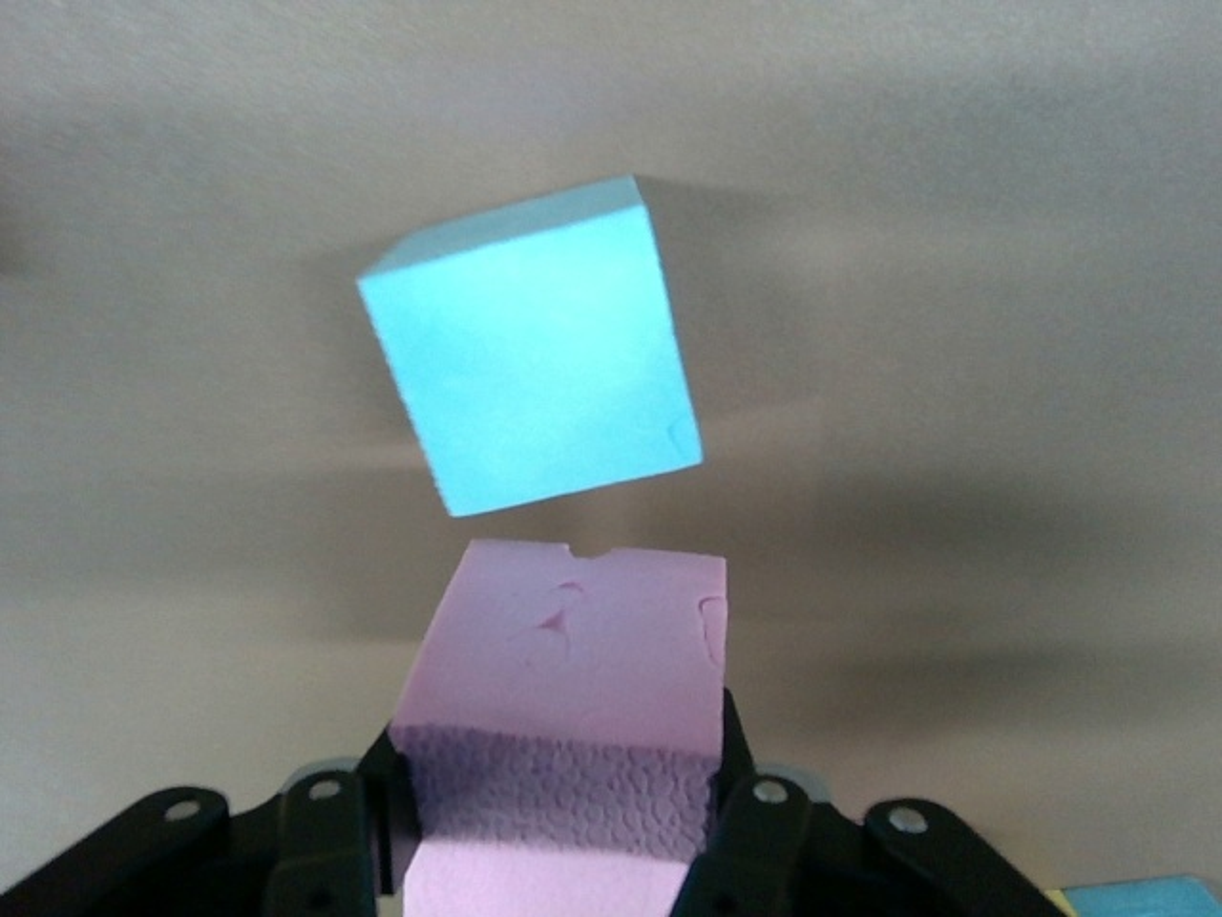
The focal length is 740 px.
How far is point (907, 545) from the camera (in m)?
0.253
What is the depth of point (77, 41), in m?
0.178
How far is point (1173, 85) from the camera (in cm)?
18.9
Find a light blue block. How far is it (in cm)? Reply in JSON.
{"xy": [520, 316], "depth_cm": 15.4}
